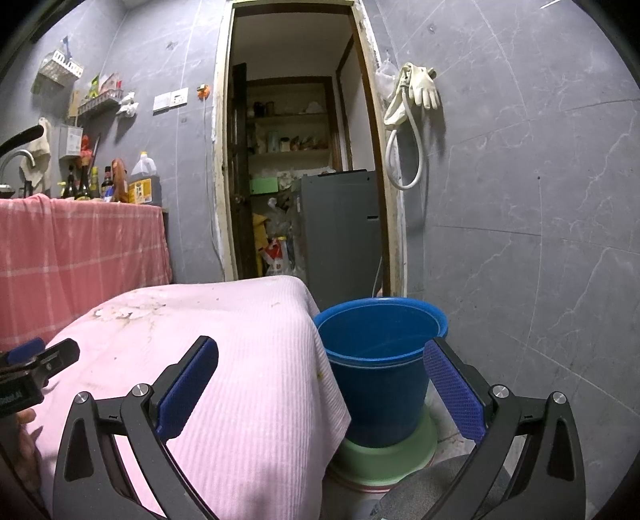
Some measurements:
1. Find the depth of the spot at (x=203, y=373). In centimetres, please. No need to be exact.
9 cm
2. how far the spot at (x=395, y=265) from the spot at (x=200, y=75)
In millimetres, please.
1244 mm
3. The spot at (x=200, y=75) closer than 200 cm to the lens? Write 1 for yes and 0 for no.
1
